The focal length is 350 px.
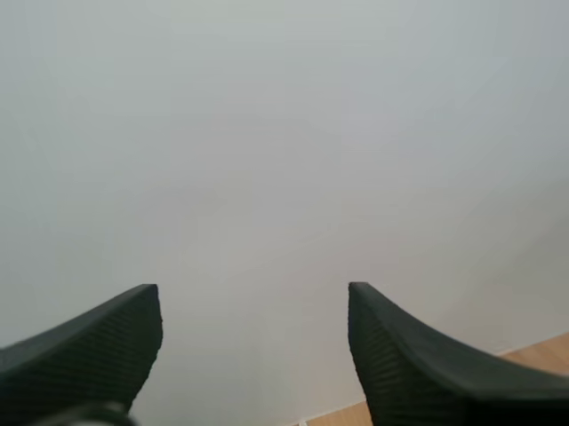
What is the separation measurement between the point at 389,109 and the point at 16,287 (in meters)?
0.294

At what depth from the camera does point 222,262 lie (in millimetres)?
281

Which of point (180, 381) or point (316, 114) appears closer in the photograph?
point (316, 114)

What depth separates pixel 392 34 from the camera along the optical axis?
211 mm

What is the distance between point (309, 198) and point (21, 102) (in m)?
0.185

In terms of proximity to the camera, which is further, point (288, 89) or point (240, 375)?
point (240, 375)

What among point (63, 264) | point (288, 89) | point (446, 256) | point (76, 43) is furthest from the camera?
point (446, 256)

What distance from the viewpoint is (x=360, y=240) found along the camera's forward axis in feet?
1.011

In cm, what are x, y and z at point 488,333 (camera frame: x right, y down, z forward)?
(27.5, 17.0, 47.4)

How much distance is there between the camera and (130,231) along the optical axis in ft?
0.796

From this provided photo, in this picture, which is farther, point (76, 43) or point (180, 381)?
point (180, 381)

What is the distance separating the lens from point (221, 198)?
24.6 centimetres

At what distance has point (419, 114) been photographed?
0.814 ft

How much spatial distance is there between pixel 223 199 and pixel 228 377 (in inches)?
9.46

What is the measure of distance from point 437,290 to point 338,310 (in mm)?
120

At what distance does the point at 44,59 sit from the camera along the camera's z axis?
0.175 m

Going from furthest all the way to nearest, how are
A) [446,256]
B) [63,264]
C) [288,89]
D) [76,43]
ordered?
[446,256] > [63,264] > [288,89] > [76,43]

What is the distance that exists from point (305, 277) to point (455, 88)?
0.196 meters

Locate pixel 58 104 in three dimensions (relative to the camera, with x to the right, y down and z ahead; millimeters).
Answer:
(-127, -59, 188)

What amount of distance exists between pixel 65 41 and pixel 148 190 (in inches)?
3.68

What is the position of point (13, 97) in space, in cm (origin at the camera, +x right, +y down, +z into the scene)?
(-14.6, -6.0, 18.1)

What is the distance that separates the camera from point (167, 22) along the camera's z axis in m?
0.179

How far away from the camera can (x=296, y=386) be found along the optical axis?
42.7cm
